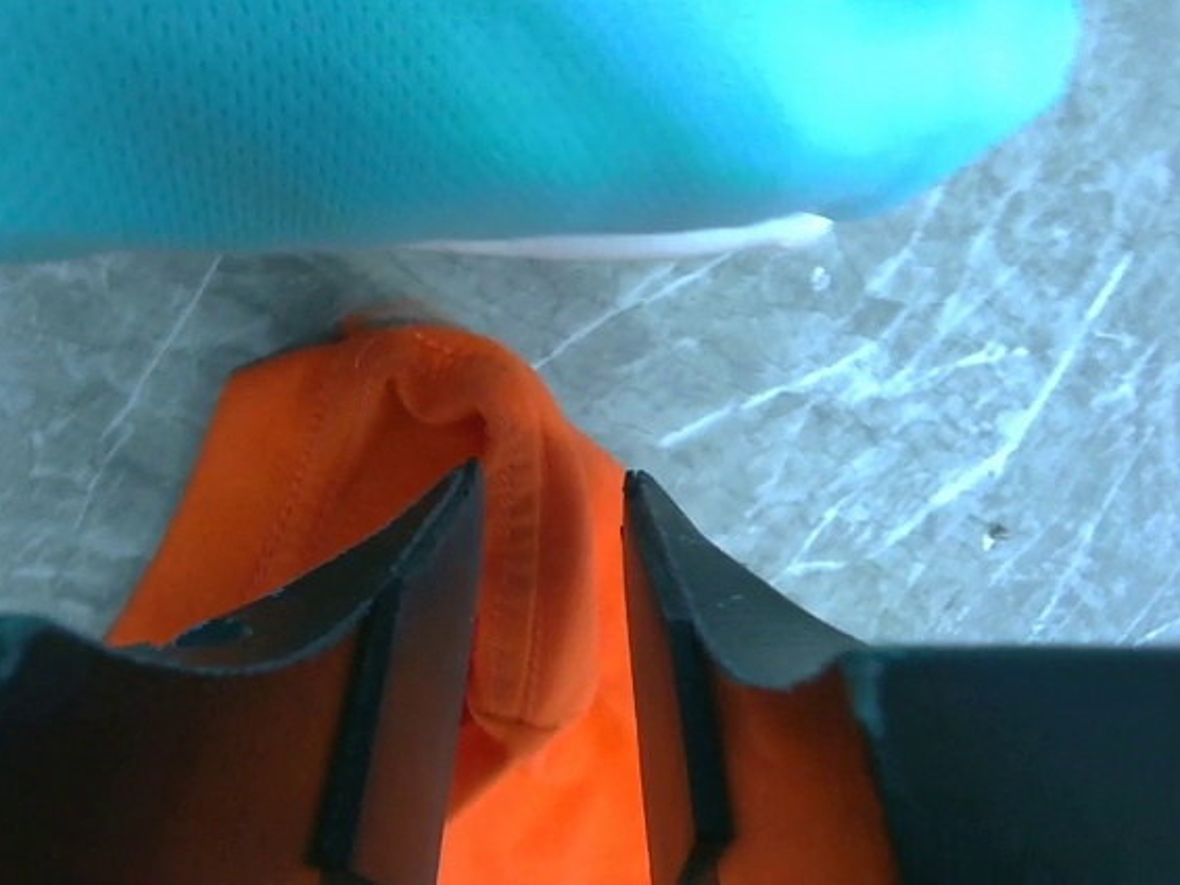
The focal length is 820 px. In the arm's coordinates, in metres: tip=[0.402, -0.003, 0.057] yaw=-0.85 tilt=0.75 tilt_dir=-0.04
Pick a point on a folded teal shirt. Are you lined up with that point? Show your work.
Folded teal shirt: at (441, 51)
Going straight down, the gripper lands at: (515, 457)
Gap right in the image ≈ -0.037 m
Gap up in the image ≈ 0.072 m
Image right, in the arm's axes = (cos(yaw), sin(yaw)) = (cos(-0.85), sin(-0.85)) = (0.660, -0.751)
Image up, in the arm's axes = (-sin(yaw), cos(yaw)) = (0.751, 0.660)
Move = gap right × image right + gap up × image up = -0.037 × (0.660, -0.751) + 0.072 × (0.751, 0.660) = (0.030, 0.075) m
Goal = tip + move = (0.402, -0.003) + (0.030, 0.075) = (0.432, 0.072) m
Distance to move = √(0.030² + 0.075²) = 0.081 m
Lined up (within 0.02 m)? 0.081 ≥ 0.02, so no
